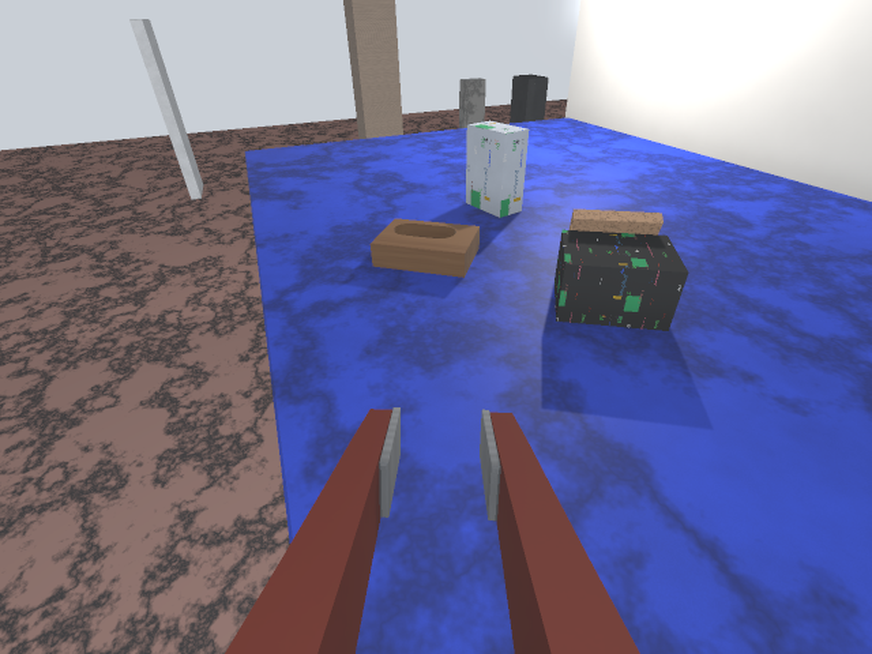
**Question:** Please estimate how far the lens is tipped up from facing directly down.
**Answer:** 55°

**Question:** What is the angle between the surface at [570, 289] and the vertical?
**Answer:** 0°

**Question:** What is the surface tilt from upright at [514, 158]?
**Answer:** 0°

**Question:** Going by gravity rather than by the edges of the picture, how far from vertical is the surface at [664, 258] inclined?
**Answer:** 90°

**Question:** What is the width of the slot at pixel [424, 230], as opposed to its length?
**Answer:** 3.3 centimeters

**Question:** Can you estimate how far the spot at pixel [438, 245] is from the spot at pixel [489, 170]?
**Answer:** 17.5 centimeters

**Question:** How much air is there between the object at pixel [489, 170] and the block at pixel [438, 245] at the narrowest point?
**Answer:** 9.6 centimeters

